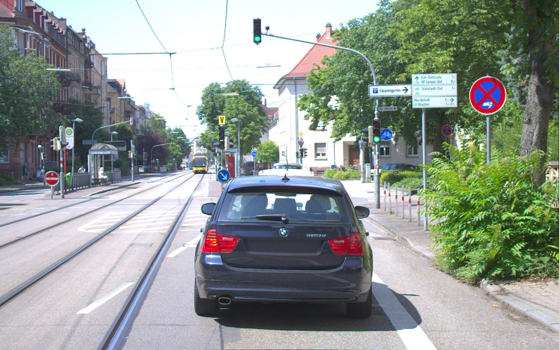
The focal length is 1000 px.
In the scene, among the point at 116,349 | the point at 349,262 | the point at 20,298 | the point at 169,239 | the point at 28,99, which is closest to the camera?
the point at 116,349

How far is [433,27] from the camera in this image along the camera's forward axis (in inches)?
1694

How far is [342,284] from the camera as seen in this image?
894 centimetres

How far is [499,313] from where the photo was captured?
36.1 ft

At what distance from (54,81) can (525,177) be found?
67978 mm

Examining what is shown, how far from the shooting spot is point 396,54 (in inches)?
2026

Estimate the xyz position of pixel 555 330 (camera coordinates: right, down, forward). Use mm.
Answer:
(2752, 1568, 9891)

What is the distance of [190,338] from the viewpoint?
8784 millimetres

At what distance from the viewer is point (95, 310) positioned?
1034 cm

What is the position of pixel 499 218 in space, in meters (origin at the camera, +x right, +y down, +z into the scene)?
(3.01, 0.63, 13.52)

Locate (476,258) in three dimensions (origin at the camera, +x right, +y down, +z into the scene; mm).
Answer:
(2717, 1180, 13638)

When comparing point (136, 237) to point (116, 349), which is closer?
point (116, 349)

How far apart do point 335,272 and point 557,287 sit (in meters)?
4.78

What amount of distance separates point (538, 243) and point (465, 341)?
4760mm

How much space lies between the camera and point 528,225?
1323cm

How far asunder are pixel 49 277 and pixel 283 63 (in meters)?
56.1

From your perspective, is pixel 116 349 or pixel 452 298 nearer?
pixel 116 349

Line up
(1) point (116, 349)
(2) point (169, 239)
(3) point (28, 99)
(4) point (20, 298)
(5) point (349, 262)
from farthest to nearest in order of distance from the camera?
1. (3) point (28, 99)
2. (2) point (169, 239)
3. (4) point (20, 298)
4. (5) point (349, 262)
5. (1) point (116, 349)

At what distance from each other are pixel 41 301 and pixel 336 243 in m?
3.93

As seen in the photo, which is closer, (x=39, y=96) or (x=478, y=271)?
(x=478, y=271)

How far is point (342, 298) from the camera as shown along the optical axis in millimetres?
8962

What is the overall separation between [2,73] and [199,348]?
215ft

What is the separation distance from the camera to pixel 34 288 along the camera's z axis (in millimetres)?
12388
